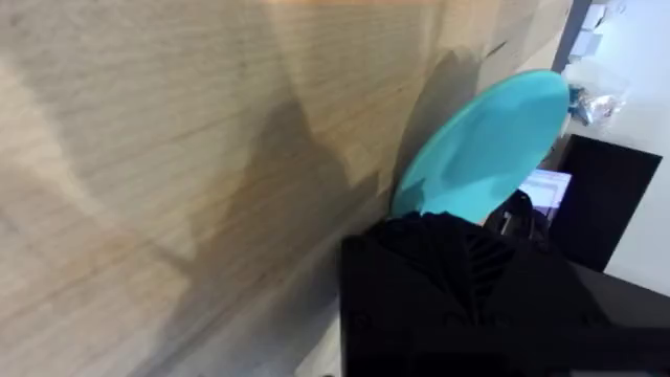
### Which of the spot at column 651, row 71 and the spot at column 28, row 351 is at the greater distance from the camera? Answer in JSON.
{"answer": "spot at column 651, row 71"}

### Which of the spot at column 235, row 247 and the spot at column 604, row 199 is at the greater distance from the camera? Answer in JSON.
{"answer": "spot at column 604, row 199"}

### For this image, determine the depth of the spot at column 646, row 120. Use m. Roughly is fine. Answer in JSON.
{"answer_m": 1.8}

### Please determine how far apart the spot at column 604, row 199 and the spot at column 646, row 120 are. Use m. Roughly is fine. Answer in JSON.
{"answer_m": 0.4}

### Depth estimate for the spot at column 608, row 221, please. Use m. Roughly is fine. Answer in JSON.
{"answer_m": 1.8}

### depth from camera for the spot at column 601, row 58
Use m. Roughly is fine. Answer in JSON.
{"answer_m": 1.8}

